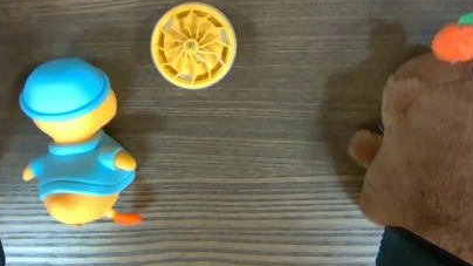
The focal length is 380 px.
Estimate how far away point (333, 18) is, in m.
0.241
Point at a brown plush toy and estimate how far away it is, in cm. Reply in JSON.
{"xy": [466, 182], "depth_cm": 17.4}
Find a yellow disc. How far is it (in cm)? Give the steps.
Location: (192, 47)
Endpoints: (193, 2), (193, 88)
Size in pixels = 88 − 2 = 86 px
Actual size ≈ 5.1 cm
Distance = focal length × actual size ÷ size in pixels = 380 × 5.1 ÷ 86 = 22.5 cm
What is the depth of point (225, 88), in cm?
25.4
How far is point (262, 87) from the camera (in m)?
0.252
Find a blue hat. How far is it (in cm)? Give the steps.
Location: (68, 86)
Endpoints: (22, 90), (109, 90)
Size in pixels = 109 − 22 = 87 px
Actual size ≈ 5.0 cm
Distance = focal length × actual size ÷ size in pixels = 380 × 5.0 ÷ 87 = 21.8 cm
